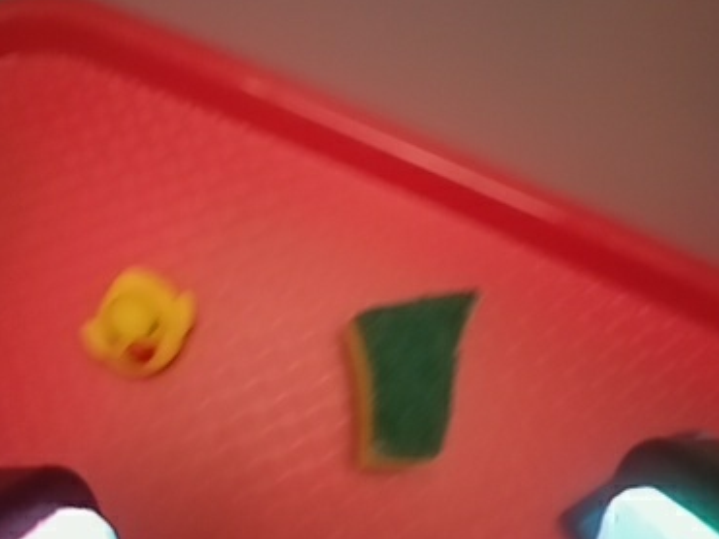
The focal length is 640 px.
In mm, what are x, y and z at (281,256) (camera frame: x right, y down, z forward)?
(-29, -5, 242)

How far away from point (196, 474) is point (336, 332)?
2.76 inches

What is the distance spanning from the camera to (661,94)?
0.205 m

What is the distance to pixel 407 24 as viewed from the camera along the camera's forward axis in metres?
0.216

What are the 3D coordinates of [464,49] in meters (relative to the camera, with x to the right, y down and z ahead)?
(0.035, -0.074, 0.217)

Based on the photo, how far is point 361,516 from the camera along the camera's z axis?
222 millimetres

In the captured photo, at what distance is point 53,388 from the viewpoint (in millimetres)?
216

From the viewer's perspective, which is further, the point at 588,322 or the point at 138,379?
the point at 588,322

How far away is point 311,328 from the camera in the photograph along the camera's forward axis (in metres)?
0.236

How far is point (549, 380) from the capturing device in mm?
246

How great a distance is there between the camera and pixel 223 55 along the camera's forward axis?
25.0 cm

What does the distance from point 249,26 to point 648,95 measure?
0.469 ft

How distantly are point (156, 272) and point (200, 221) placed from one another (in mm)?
25

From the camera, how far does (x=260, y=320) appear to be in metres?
0.234

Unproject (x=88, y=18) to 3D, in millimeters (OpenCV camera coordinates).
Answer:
(-106, -99, 243)

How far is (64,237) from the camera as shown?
23.0 cm

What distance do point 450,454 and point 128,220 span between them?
147 mm

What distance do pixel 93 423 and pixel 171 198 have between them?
8.7 cm

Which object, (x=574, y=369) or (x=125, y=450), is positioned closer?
(x=125, y=450)

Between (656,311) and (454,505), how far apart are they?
11.5cm
